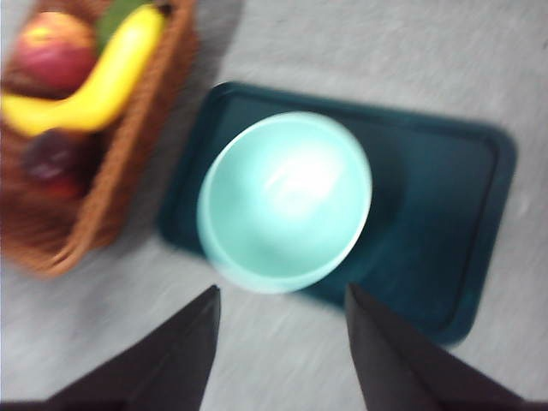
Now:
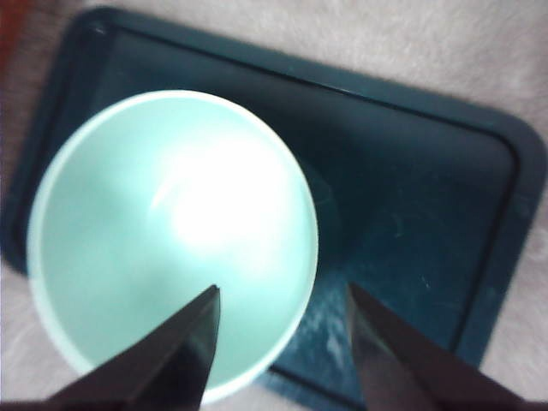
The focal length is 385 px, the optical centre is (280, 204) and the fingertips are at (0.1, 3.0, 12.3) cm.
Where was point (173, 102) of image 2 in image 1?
[283, 123]
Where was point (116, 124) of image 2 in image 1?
[247, 140]
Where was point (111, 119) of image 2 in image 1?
[244, 137]
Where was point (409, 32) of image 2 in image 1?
[422, 82]
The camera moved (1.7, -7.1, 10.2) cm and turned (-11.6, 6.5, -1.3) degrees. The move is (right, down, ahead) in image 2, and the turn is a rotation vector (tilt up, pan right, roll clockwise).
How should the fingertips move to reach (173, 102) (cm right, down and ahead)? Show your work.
Same point in image 1: (283, 123)
Lens distortion: small
With the camera's turn undone = (283, 123) rotated by (11.6, -6.5, 1.3) degrees = (241, 36)
Shift in x = 241 - 173 = 68 px
Pixels from centre = 241 - 280 = -39 px
Depth = (focal length * move right - pixels from centre * move ahead) / shift = (385 * 1.7 - (-39) * 10.2) / 68 = (654.5 - (-397.8)) / 68 = 1052.3 / 68 = 15.5 cm
Right of the camera = (x - centre x) * depth / focal length = (173 - 280) * 15.5 / 385 = -4.3 cm
Down from the camera = (y - centre y) * depth / focal length = (102 - 204) * 15.5 / 385 = -4.1 cm
Offset = (right, down, depth) - fingertips = (-4.3, -4.1, 15.5) - (0.1, 3.0, 12.3) = (-4.4, -7.1, 3.2) cm
Would the fingertips close on that exact spot? no
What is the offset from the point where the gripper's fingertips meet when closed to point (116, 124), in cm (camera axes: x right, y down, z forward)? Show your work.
Same point in image 1: (247, 140)
Lens distortion: small
With the camera's turn undone = (247, 140) rotated by (11.6, -6.5, 1.3) degrees = (202, 53)
Shift in x = 202 - 116 = 86 px
Pixels from centre = 202 - 280 = -78 px
Depth = (focal length * move right - pixels from centre * move ahead) / shift = (385 * 1.7 - (-78) * 10.2) / 86 = (654.5 - (-795.6)) / 86 = 1450.1 / 86 = 16.9 cm
Right of the camera = (x - centre x) * depth / focal length = (116 - 280) * 16.9 / 385 = -7.2 cm
Down from the camera = (y - centre y) * depth / focal length = (124 - 204) * 16.9 / 385 = -3.5 cm
Offset = (right, down, depth) - fingertips = (-7.2, -3.5, 16.9) - (0.1, 3.0, 12.3) = (-7.3, -6.5, 4.6) cm
Would the fingertips close on that exact spot? no
